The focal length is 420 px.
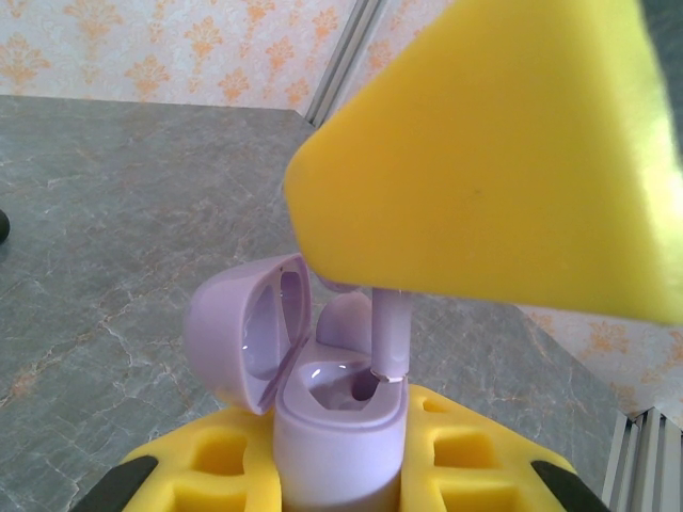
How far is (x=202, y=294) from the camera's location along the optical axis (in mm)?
66

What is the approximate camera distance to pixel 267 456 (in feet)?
0.204

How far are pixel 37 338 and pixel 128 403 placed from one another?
0.076 meters

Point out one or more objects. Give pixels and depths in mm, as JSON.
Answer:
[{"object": "lavender charging case", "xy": [339, 427], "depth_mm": 55}]

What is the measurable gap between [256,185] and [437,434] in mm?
506

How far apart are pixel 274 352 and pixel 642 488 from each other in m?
0.562

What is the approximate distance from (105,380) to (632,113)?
1.055 ft

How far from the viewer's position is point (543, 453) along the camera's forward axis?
6.2 centimetres

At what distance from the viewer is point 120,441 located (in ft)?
0.850

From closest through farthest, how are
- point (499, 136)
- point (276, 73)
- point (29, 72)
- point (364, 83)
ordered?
point (499, 136), point (29, 72), point (276, 73), point (364, 83)

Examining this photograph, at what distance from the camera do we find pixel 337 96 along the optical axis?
2.606ft

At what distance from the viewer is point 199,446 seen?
0.065m

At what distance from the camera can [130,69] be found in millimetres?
531

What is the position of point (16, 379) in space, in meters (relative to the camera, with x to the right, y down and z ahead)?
(-0.199, 0.076, 0.258)

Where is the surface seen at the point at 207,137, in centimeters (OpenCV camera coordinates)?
(-17.8, -16.6, 57.8)

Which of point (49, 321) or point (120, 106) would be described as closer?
point (49, 321)

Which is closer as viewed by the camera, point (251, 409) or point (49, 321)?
point (251, 409)

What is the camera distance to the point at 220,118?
2.073 ft
